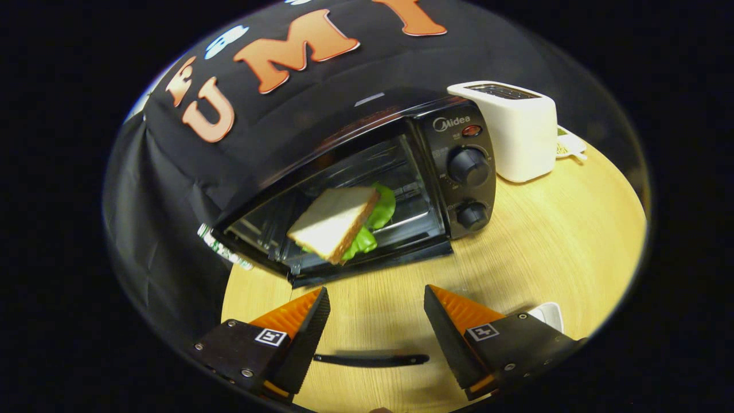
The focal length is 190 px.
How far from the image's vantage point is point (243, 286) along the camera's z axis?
36.7cm

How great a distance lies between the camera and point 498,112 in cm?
17.0

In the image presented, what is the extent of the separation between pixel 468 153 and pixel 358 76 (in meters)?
0.486

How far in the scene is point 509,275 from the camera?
16.6 centimetres

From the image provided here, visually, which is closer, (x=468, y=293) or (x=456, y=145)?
(x=456, y=145)

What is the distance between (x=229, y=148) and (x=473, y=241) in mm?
837

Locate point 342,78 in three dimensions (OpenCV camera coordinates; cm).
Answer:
(-8.4, -43.5, 38.7)

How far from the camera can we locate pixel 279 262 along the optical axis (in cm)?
25.8

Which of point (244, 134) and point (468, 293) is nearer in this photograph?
point (468, 293)

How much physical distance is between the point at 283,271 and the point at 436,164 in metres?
0.272

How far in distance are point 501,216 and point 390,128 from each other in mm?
209

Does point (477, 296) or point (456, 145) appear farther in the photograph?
point (477, 296)

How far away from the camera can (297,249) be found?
0.273 meters

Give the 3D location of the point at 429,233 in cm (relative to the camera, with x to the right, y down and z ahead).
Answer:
(6.8, 2.7, 21.5)

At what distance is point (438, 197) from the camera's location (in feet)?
0.499

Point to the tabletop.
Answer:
(545, 241)

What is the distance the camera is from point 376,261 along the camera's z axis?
23.4cm

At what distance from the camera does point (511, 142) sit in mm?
189
